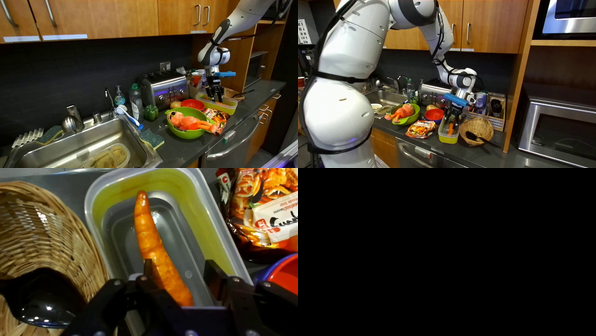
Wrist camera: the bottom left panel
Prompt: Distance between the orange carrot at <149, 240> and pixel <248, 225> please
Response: roughly 12.2cm

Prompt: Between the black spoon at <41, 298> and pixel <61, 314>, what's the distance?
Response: roughly 2.4cm

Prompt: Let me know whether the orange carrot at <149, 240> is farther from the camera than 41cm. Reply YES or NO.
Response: NO

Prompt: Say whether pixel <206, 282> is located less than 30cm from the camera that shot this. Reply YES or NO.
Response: YES

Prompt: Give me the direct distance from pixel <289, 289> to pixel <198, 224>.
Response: roughly 15.1cm

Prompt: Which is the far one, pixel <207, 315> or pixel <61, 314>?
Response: pixel <61, 314>

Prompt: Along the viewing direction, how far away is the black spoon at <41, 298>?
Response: roughly 16.9cm

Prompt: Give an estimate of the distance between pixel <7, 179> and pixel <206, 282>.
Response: roughly 25.0cm

